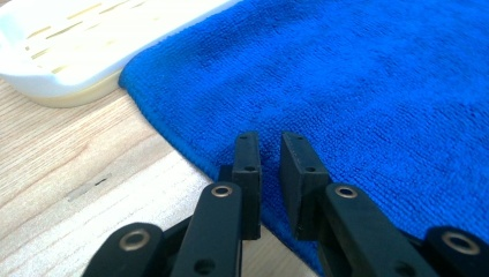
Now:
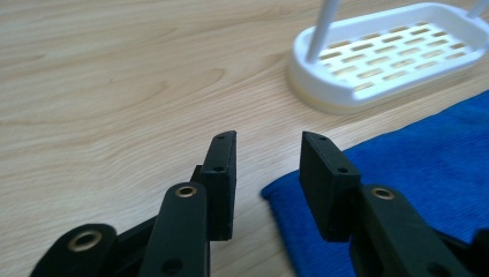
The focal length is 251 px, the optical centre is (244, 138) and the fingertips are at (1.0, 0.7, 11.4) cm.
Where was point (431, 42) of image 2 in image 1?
out of view
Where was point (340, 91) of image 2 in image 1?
[38, 81]
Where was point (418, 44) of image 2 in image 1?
out of view
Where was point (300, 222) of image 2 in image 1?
out of view
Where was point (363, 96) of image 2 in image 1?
[78, 80]
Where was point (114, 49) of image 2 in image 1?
out of view
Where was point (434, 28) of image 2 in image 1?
out of view
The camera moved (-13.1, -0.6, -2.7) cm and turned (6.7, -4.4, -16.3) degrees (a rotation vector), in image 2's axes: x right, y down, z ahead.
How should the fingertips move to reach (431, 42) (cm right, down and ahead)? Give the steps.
Match in image 1: out of view, so can't triangulate
Depth by eye ~ 20.3 cm
Right of the camera ~ 15.3 cm
Down from the camera ~ -7.9 cm
Offset = (right, down, depth) - fingertips = (15.3, -7.9, 20.3) - (1.0, 0.7, 11.4) = (14.3, -8.6, 8.9) cm
Would the fingertips close on that exact spot? no
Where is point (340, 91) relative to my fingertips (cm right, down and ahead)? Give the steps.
Match in image 1: (38, 81)
Lens distortion: small
Corrected for the turn = (38, 81) rotated by (-6.7, 4.4, 16.3) degrees = (92, 65)
Shift in x = 92 - 340 = -248 px
Pixels from centre = 92 - 244 = -152 px
Depth = (focal length * move right - pixels from centre * move ahead) / shift = (251 * (-13.1) - (-152) * (-2.7)) / (-248) = (-3288.1 - 410.4) / (-248) = -3698.5 / (-248) = 14.9 cm
Right of the camera = (x - centre x) * depth / focal length = (340 - 244) * 14.9 / 251 = 5.7 cm
Down from the camera = (y - centre y) * depth / focal length = (91 - 138) * 14.9 / 251 = -2.8 cm
Offset = (right, down, depth) - fingertips = (5.7, -2.8, 14.9) - (1.0, 0.7, 11.4) = (4.7, -3.5, 3.5) cm
Would the fingertips close on that exact spot? no
